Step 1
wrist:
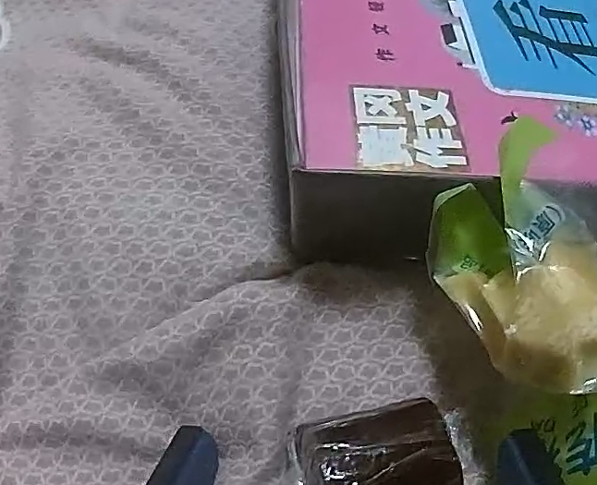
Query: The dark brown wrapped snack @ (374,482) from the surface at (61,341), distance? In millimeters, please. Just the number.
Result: 75
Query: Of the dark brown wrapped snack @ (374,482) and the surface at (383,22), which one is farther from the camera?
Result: surface at (383,22)
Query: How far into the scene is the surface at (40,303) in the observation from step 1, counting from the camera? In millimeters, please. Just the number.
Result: 124
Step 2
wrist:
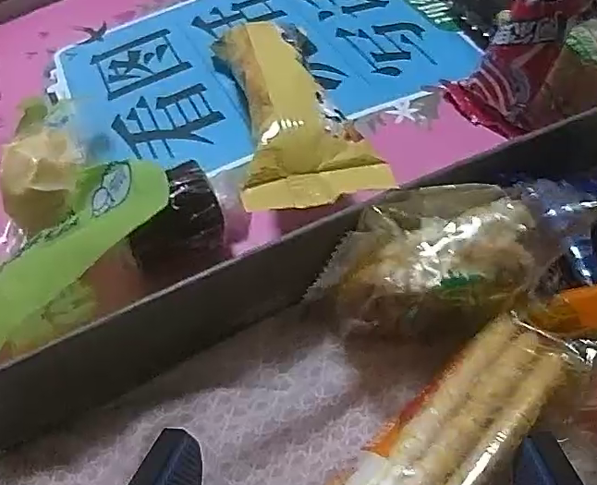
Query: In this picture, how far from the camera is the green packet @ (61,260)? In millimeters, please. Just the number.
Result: 143
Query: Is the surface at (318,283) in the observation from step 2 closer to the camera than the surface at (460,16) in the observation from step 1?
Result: Yes.
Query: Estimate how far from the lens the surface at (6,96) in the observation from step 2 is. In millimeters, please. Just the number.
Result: 224
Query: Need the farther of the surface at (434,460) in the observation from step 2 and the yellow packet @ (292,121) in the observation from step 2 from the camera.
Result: yellow packet @ (292,121) in the observation from step 2
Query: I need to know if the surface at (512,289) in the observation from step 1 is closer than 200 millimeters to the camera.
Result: Yes.
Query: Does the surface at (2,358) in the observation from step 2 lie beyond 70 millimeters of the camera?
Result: Yes.
